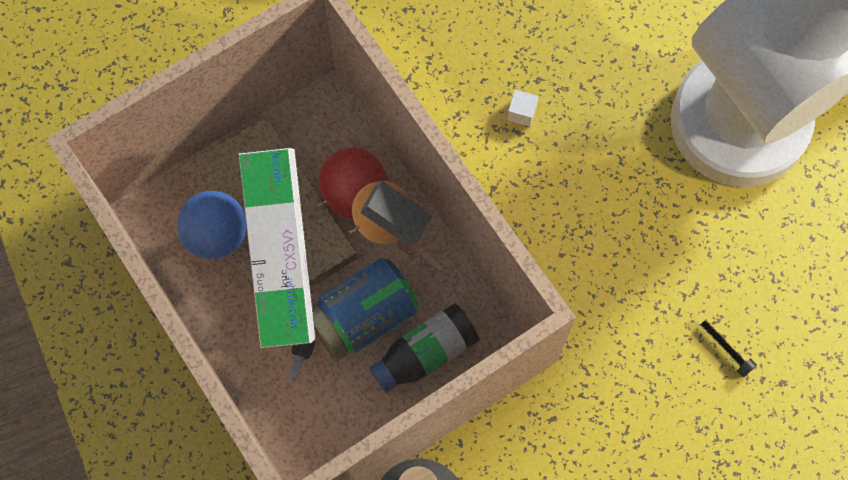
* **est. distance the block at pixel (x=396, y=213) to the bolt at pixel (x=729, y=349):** 0.4 metres
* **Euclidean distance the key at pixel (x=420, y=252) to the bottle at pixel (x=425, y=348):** 0.1 metres
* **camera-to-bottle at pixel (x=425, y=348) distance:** 1.2 metres
